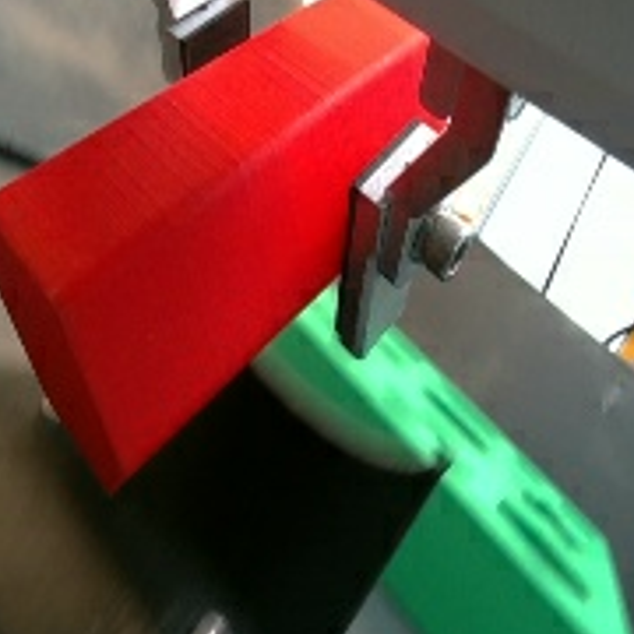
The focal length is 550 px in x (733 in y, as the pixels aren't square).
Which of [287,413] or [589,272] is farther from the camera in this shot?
[589,272]

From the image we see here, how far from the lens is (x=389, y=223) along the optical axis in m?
0.11

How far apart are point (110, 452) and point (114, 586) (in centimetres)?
5.7

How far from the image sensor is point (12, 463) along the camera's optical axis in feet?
0.47

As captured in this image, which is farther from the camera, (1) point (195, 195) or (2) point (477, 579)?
(2) point (477, 579)

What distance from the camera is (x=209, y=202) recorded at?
0.09 metres

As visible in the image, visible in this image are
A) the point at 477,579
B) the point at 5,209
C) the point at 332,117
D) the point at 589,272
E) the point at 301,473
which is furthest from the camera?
the point at 589,272

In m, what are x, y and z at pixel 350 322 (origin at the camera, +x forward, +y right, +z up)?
(0.128, 0.007, -0.001)

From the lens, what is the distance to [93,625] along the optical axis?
0.409 ft

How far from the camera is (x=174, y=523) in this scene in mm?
172

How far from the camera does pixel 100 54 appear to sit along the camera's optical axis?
0.40 m

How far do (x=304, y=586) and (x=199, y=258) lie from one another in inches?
3.54

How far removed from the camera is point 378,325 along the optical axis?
13.1 centimetres

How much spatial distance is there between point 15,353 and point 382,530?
13.8cm

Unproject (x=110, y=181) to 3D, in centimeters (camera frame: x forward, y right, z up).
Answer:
(9.4, -3.6, 1.8)

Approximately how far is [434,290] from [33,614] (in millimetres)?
513

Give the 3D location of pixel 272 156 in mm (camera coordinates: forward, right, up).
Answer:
(102, -8, 22)

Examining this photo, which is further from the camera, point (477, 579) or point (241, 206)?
point (477, 579)

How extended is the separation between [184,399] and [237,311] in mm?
16

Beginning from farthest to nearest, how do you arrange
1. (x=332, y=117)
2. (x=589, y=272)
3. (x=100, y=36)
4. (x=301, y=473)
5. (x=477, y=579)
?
(x=589, y=272), (x=100, y=36), (x=477, y=579), (x=301, y=473), (x=332, y=117)

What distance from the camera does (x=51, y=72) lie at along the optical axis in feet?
1.16

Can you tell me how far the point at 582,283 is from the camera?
44.96 inches

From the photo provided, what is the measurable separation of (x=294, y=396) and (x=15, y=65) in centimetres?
27.9
